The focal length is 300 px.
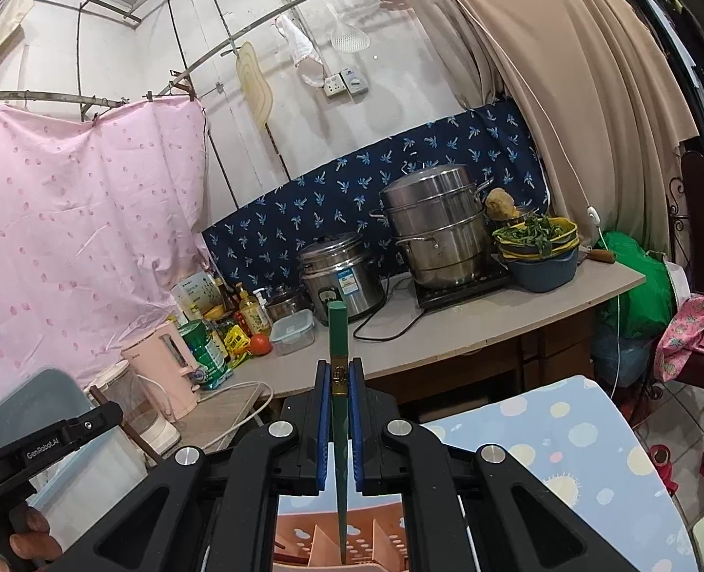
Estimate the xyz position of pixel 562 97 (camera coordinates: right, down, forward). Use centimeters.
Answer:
(75.7, -67.7, 71.8)

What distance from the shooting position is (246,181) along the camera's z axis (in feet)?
4.155

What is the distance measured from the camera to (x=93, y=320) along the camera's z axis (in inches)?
25.00

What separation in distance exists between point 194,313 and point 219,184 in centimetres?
66.2

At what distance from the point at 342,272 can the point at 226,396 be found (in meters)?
0.498

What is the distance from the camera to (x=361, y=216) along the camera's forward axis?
45.38 inches

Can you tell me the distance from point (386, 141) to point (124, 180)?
1.019 m

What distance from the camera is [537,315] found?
1.968 feet

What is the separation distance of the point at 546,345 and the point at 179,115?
163.9 centimetres

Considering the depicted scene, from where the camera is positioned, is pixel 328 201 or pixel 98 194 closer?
pixel 98 194

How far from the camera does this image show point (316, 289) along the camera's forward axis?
96.5 centimetres

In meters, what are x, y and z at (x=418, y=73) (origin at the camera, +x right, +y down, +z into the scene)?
(0.292, -0.910, 1.039)

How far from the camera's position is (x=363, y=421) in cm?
8.0

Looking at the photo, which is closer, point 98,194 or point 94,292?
point 94,292

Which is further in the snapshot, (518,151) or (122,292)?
(518,151)

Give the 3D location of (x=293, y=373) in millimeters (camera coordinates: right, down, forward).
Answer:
(-160, 240, 793)

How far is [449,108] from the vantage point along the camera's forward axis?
3.523ft

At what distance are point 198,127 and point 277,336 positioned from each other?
105.2cm

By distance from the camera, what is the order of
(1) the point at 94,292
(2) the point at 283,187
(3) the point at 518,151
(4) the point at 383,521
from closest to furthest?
1. (4) the point at 383,521
2. (1) the point at 94,292
3. (3) the point at 518,151
4. (2) the point at 283,187

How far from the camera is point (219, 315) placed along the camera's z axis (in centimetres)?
113.8

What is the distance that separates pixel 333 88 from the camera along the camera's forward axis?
1.065m

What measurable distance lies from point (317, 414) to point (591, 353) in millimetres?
1045

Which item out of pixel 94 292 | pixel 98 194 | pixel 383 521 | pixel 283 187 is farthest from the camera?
pixel 283 187
